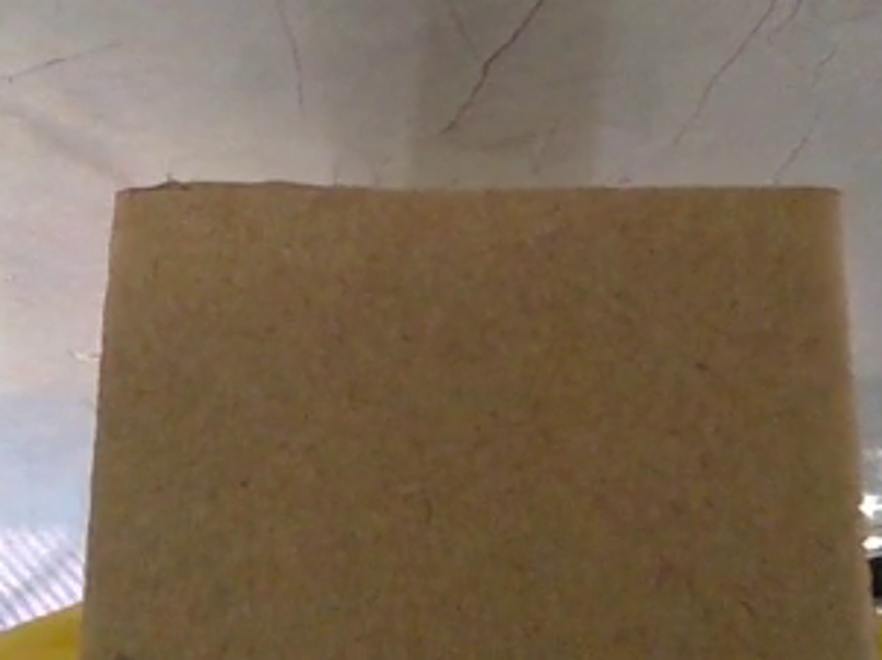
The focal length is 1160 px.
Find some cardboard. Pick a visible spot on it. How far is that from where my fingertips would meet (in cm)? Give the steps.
Where the fingertips would meet: pixel (473, 639), depth ≈ 9.3 cm
Cardboard: pixel (484, 602), depth ≈ 6.4 cm
Ahead = object depth - fingertip depth = 6.4 - 9.3 = -2.9 cm
Right of the fingertips ≈ 0.0 cm
Down from the fingertips ≈ -1.3 cm
Straight-line distance = sqrt(ahead^2 + right^2 + down^2) = sqrt((-2.9)^2 + 0.0^2 + (-1.3)^2) = 3.2 cm
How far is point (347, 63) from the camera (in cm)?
11.7
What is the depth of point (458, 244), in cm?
6.8
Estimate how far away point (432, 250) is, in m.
0.068
